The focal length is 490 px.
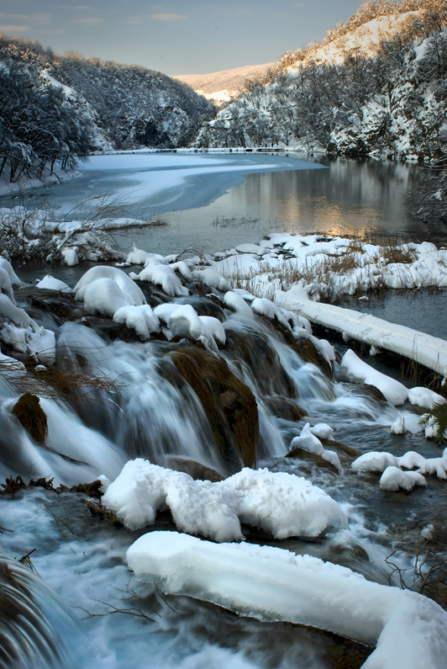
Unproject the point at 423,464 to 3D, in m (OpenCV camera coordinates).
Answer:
(2.05, 1.32, 4.99)

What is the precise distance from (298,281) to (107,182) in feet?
80.8

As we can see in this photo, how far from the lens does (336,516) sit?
3.10m

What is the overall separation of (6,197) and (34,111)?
10057 millimetres

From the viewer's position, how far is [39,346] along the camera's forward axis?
5546 millimetres

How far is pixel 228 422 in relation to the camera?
552cm

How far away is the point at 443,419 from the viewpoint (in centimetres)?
258

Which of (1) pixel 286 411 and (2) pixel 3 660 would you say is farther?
(1) pixel 286 411

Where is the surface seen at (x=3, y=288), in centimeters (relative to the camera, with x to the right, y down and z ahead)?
(-259, -54, 574)

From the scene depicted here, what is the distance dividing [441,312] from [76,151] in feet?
130

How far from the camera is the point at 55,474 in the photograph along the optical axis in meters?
3.51

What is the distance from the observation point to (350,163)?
192ft

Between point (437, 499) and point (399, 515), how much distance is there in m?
0.53

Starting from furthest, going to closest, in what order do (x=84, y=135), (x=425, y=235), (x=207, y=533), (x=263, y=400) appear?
(x=84, y=135) > (x=425, y=235) > (x=263, y=400) > (x=207, y=533)

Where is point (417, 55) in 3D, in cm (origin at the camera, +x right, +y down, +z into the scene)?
(2360, -3398, 6088)

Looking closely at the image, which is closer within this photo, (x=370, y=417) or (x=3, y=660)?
(x=3, y=660)

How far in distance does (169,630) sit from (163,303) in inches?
244

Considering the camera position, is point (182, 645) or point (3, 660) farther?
point (182, 645)

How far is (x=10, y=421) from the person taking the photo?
141 inches

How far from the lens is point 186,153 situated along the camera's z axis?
7801 centimetres

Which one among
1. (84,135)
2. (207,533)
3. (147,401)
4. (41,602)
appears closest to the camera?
(41,602)

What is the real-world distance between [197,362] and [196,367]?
4.4 inches

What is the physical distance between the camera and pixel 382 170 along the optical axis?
48136 millimetres
